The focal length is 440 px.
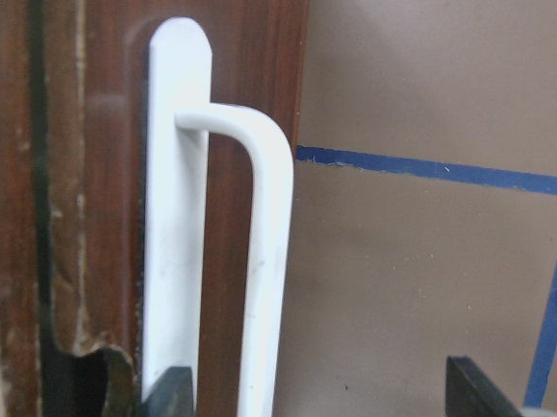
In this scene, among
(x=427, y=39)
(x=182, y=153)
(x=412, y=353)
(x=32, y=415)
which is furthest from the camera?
(x=412, y=353)

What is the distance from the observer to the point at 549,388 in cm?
25.3

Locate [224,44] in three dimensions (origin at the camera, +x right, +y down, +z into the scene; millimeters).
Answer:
(-20, -60, 162)

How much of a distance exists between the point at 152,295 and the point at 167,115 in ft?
0.170

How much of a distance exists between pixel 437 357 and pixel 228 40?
0.221m

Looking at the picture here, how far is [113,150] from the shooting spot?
0.112 meters

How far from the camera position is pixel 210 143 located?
0.525 feet

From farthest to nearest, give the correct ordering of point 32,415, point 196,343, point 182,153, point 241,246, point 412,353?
point 412,353
point 241,246
point 196,343
point 182,153
point 32,415

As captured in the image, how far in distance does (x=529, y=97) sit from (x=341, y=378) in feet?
0.675

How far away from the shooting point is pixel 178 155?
0.424ft

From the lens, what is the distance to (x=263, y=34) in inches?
7.78

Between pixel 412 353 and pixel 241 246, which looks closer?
pixel 241 246

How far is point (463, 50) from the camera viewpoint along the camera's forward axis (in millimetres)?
238

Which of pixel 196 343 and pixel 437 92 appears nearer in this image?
pixel 196 343

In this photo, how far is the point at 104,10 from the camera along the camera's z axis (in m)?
0.103

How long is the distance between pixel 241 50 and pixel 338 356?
0.208 meters

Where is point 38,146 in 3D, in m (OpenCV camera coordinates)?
(-0.052, -0.014, 0.098)

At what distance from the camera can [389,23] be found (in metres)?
0.248

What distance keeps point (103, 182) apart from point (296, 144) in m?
0.179

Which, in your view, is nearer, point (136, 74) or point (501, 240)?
point (136, 74)

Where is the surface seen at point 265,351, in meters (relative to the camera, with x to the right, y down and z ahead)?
(-0.004, 0.039, 0.122)

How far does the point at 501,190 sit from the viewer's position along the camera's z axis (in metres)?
0.243

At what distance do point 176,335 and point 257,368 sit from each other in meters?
0.033
